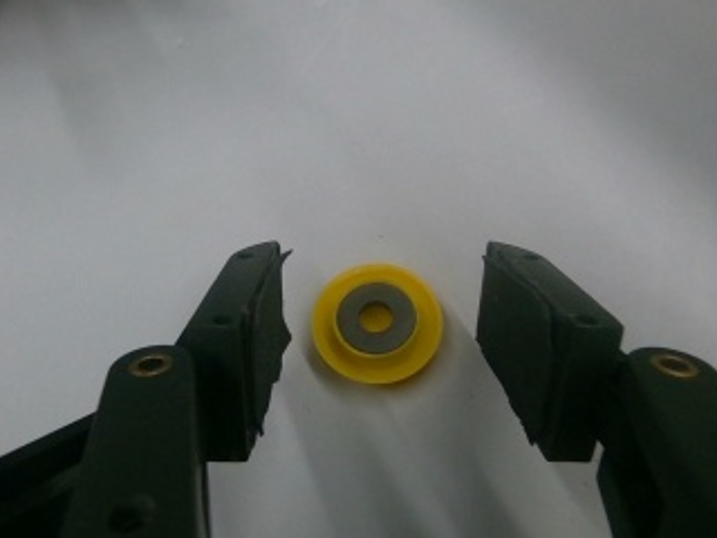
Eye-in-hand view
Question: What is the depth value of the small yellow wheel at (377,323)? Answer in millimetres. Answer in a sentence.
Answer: Measured from the camera, the small yellow wheel at (377,323) is 115 millimetres away.

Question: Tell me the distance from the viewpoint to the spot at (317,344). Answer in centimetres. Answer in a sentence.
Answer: From the viewpoint of this photo, the spot at (317,344) is 11.3 centimetres away.

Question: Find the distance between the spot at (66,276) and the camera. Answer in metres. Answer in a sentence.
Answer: The range from the camera to the spot at (66,276) is 0.129 metres.

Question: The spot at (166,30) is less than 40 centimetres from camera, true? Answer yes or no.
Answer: Yes.

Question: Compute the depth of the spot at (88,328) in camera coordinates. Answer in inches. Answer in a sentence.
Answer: The spot at (88,328) is at a depth of 4.8 inches.

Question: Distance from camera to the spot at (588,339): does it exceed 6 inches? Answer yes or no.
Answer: No.

